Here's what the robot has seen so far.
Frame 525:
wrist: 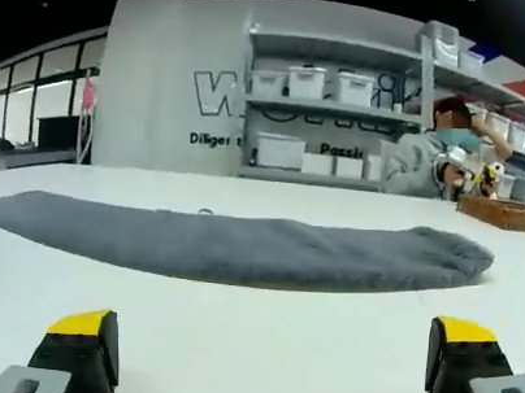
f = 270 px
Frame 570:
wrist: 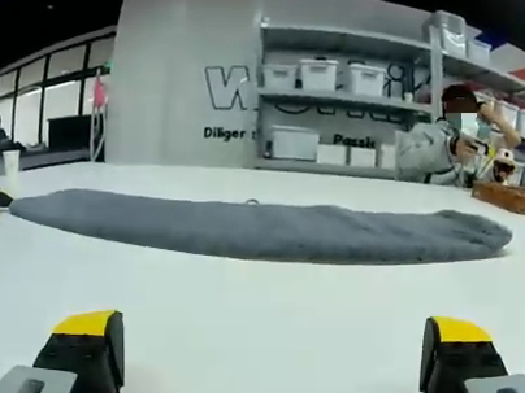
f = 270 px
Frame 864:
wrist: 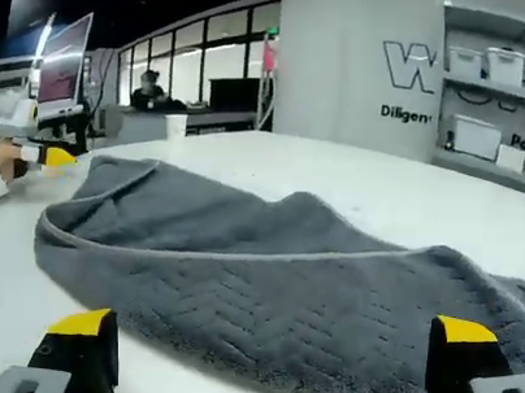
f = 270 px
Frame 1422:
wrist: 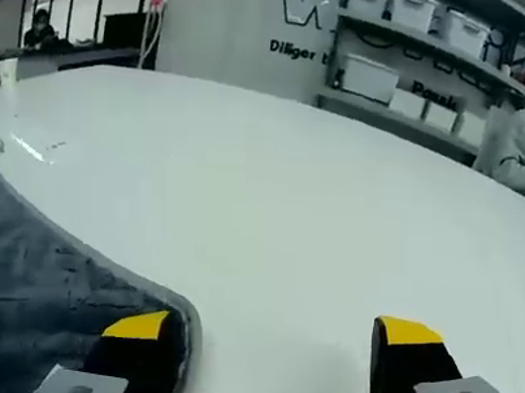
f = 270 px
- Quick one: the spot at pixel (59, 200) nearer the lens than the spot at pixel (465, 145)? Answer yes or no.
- yes
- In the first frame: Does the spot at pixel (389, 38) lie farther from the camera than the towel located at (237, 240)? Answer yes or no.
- yes
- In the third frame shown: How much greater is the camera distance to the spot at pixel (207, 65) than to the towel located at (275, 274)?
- Approximately 4.09 m.
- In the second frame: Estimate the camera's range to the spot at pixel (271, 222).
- Close to 0.33 m.
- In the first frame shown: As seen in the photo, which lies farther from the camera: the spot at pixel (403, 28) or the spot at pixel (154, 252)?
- I'd go with the spot at pixel (403, 28).
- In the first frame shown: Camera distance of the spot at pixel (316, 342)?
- Roughly 0.15 m from the viewpoint.
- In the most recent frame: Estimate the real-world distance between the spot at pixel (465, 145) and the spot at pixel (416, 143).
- approx 0.54 m
